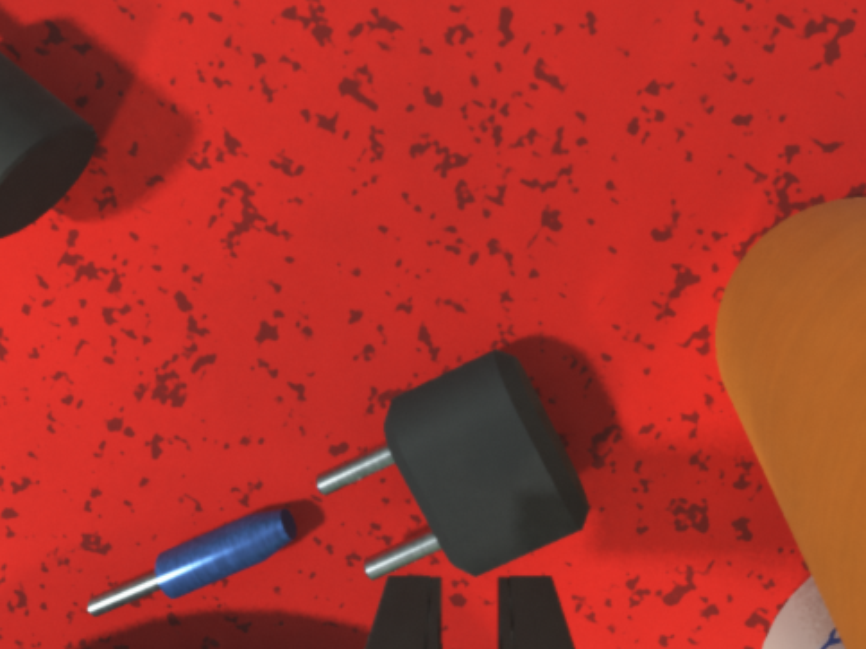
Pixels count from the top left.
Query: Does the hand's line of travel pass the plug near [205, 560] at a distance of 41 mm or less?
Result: No
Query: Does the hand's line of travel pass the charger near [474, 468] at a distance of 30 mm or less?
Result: Yes
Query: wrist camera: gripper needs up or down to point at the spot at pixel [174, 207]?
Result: Up
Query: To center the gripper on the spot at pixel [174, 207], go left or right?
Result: Left
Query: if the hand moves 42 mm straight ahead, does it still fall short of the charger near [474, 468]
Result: No
